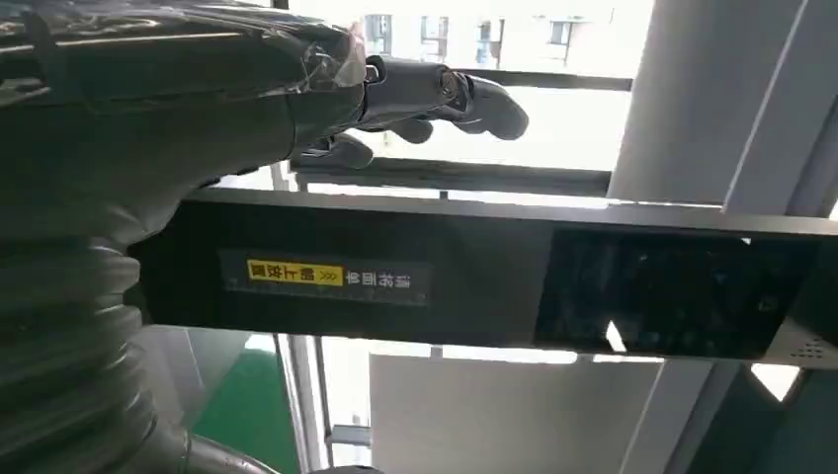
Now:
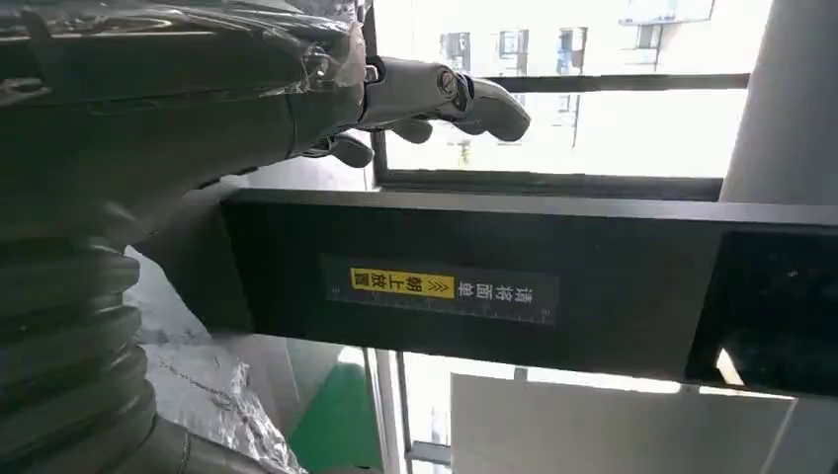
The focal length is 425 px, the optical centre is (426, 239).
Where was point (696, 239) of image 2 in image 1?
[535, 234]
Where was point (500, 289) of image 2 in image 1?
[382, 277]
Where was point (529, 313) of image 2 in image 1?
[407, 297]
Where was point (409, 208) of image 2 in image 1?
[299, 206]
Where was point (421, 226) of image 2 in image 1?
[311, 222]
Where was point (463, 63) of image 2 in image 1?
[384, 46]
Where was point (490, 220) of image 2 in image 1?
[371, 217]
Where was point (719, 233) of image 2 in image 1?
[552, 231]
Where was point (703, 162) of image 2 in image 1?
[597, 156]
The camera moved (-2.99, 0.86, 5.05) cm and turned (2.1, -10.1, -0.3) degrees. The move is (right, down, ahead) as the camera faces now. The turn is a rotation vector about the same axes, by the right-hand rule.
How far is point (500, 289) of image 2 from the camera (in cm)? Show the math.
Same point in image 1: (382, 277)
Lens distortion: small
With the camera's turn undone = (382, 277) rotated by (-2.1, 10.1, 0.3) degrees = (457, 293)
Shift in x = 457 − 500 = -43 px
Pixels from centre = 457 − 426 = 31 px
Depth = (focal length × move right − pixels from centre × move ahead) / shift = (425 × (-2.99) − 31 × 5.05) / (-43) = (-1270.75 − 156.55) / (-43) = -1427.3 / (-43) = 33.2 cm
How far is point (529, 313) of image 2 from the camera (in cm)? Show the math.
Same point in image 1: (407, 297)
Lens distortion: small
With the camera's turn undone = (407, 297) rotated by (-2.1, 10.1, 0.3) degrees = (482, 314)
Shift in x = 482 − 529 = -47 px
Pixels from centre = 482 − 426 = 56 px
Depth = (focal length × move right − pixels from centre × move ahead) / shift = (425 × (-2.99) − 56 × 5.05) / (-47) = (-1270.75 − 282.8) / (-47) = -1553.55 / (-47) = 33.1 cm
